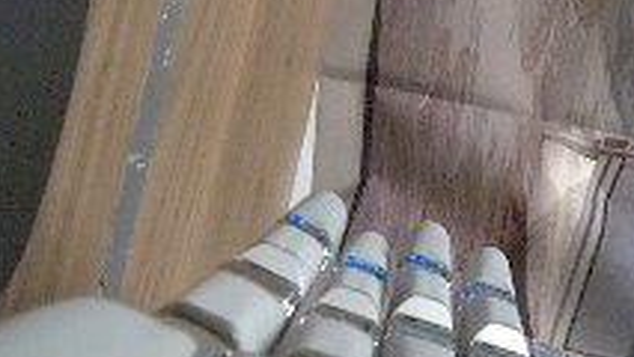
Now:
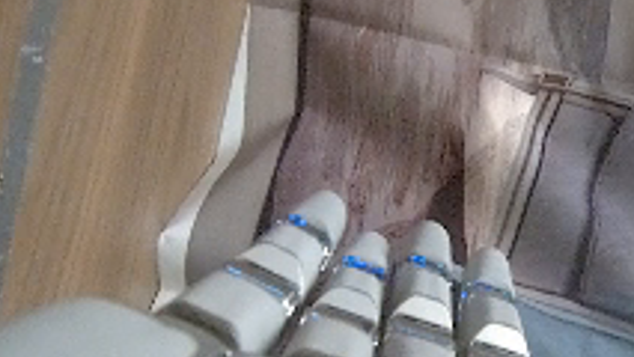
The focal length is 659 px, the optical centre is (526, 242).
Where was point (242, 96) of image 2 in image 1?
[310, 167]
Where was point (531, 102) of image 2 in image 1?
[593, 167]
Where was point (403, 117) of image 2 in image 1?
[466, 184]
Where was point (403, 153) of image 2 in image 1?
[466, 220]
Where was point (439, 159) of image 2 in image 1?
[501, 225]
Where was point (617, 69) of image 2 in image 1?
out of view
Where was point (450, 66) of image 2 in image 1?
[513, 133]
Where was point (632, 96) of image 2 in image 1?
out of view
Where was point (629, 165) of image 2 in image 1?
out of view
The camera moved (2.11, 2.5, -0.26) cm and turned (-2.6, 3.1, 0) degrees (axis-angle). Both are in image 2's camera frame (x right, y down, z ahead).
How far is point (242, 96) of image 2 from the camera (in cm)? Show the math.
Match in image 1: (310, 167)
Lens distortion: small, but non-square pixels can throw off triangulation
Depth ~ 50.3 cm
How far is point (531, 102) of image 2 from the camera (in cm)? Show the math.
Match in image 1: (593, 167)
Lens distortion: small, but non-square pixels can throw off triangulation
Depth ~ 53.9 cm
